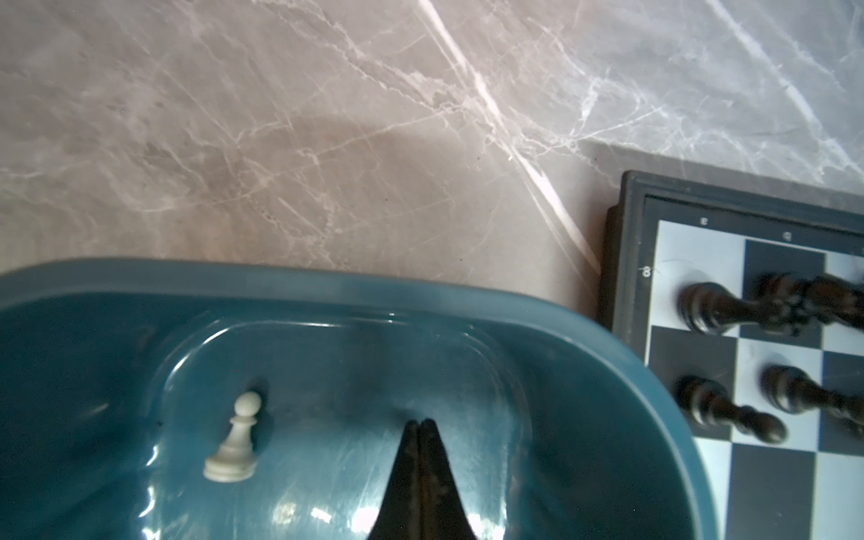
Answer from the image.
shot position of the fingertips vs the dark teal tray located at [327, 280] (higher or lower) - lower
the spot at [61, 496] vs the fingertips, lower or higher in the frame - lower
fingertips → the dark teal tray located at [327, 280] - 65 millimeters
